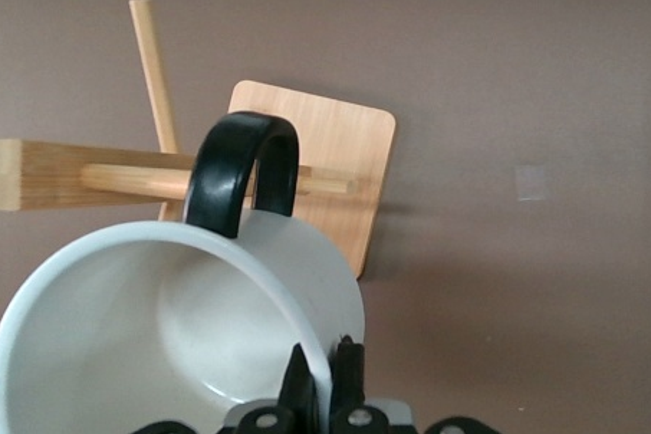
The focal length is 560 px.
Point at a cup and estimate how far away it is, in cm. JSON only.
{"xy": [147, 324], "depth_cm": 20.0}
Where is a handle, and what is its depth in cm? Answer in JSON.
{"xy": [246, 138], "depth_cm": 15.7}
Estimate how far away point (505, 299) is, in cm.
47.9
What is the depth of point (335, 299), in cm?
17.0
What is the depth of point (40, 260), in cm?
58.2
